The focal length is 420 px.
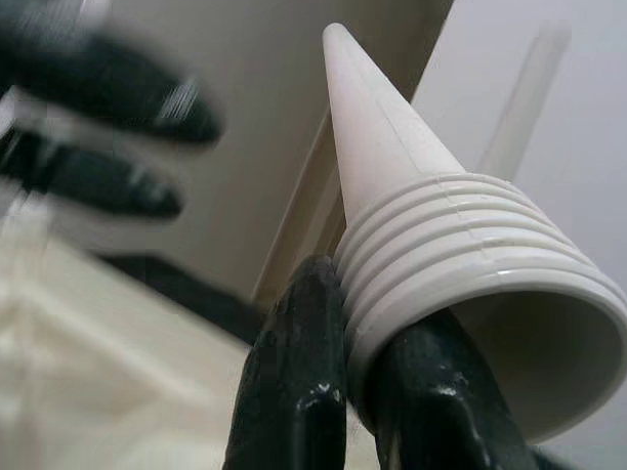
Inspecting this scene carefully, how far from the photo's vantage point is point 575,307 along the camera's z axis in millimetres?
71

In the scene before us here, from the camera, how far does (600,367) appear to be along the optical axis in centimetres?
7.0

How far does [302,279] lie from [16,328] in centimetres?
37.3

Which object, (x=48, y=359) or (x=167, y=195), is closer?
(x=167, y=195)

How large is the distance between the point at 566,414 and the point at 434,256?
0.04 m

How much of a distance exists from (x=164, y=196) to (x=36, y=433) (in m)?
0.20

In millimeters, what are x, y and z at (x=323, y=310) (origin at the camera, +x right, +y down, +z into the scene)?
(1, 12, 63)

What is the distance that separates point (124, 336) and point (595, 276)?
1.368 ft

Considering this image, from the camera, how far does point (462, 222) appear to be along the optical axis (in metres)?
0.07

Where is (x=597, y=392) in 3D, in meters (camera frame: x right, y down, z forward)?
(0.049, 0.027, 0.071)

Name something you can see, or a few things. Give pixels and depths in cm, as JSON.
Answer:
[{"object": "white table leg", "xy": [433, 244], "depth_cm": 6.4}]

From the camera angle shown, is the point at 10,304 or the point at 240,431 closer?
the point at 240,431

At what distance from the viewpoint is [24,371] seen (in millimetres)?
291

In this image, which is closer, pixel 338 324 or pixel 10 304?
pixel 338 324

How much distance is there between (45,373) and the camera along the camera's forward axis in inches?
11.65

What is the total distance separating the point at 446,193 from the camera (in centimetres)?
7.2

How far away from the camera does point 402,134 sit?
109mm

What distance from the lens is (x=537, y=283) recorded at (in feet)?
0.19
